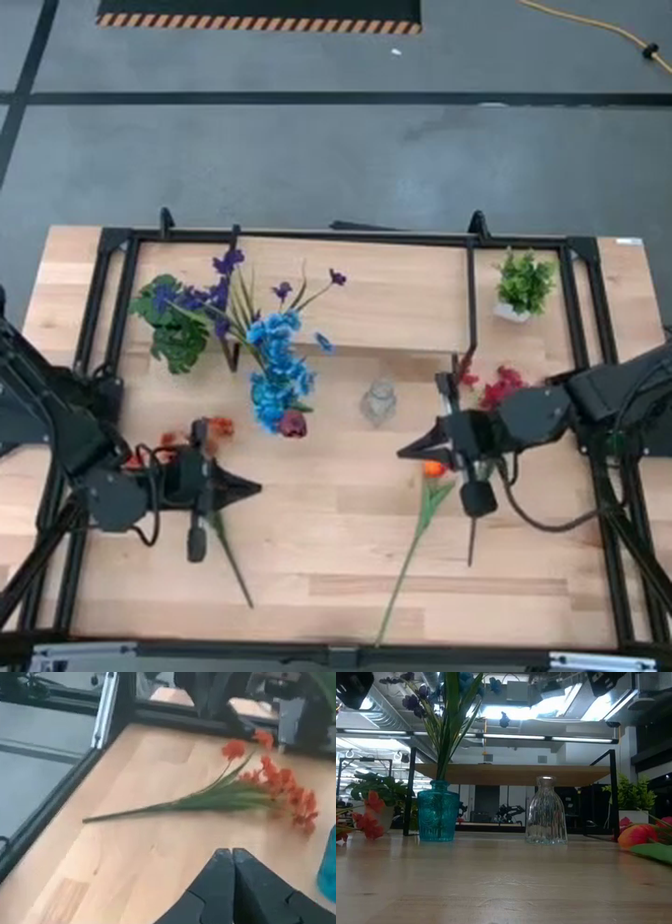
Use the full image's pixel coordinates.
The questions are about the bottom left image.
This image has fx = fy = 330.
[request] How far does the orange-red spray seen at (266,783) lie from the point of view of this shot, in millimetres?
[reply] About 468 millimetres.
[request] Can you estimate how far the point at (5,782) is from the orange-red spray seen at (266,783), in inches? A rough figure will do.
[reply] About 65 inches.
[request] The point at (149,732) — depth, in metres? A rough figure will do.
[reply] About 0.63 metres.
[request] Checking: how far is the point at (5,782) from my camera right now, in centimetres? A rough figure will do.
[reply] About 179 centimetres.
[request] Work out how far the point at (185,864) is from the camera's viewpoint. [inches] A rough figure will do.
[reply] About 15 inches.
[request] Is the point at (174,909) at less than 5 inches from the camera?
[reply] Yes.
